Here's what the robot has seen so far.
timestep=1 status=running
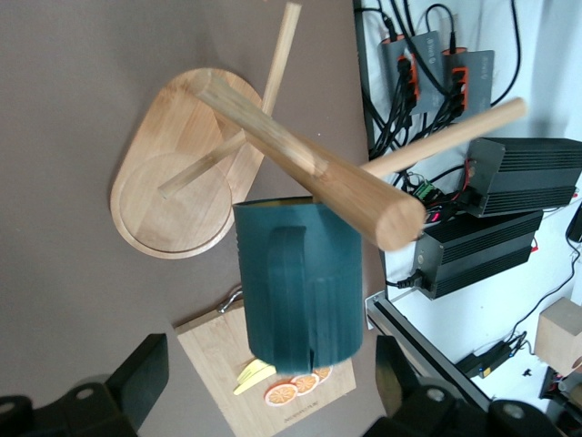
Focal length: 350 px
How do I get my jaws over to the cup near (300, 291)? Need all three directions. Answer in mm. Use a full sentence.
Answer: For the tool tip to get to the cup near (300, 291), move it 14 mm right, 23 mm up and 26 mm forward.
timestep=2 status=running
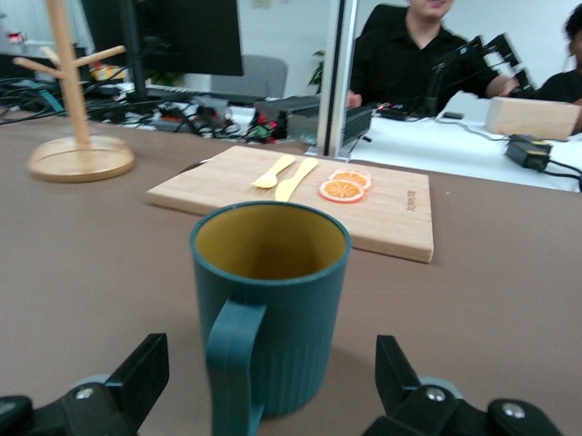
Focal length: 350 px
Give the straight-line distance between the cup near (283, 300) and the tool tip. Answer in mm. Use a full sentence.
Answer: Distance from the claw tips to the cup near (283, 300) is estimated at 32 mm.
